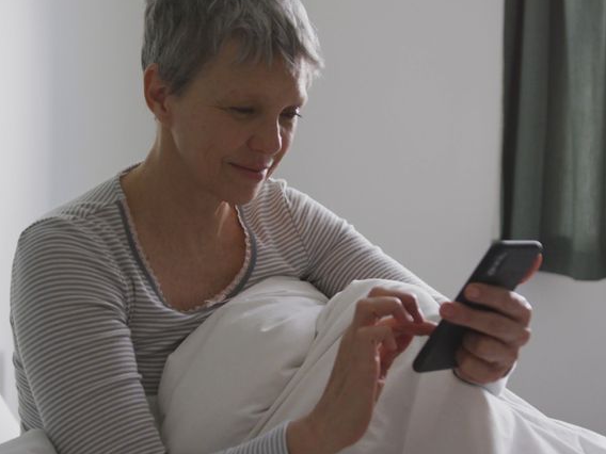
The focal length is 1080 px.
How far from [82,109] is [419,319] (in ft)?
6.14

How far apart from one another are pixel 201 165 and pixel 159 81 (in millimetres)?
117

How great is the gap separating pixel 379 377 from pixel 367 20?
7.41ft

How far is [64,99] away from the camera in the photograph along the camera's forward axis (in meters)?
2.78

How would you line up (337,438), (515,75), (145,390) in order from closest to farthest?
(337,438)
(145,390)
(515,75)

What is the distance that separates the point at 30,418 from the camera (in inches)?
56.7

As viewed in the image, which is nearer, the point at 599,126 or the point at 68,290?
the point at 68,290

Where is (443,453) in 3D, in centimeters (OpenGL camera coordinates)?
(14, -23, -109)

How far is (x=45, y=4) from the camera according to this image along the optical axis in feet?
8.84

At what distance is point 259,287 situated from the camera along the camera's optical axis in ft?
4.67

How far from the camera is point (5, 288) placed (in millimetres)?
2557

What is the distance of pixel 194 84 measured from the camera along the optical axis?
4.35ft

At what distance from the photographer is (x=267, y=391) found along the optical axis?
4.02ft

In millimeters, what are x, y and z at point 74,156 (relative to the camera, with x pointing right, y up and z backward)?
(-601, 186, -2846)

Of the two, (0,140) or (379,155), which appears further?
(379,155)

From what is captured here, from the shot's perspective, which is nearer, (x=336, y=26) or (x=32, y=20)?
(x=32, y=20)

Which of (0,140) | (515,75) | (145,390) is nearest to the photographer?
(145,390)

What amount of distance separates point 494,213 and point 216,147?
189 cm

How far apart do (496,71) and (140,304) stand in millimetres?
2015

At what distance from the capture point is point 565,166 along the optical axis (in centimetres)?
296

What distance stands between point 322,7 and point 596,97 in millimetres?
916

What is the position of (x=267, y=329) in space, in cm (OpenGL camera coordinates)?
(-4, -12, -126)

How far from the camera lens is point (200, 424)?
122 centimetres
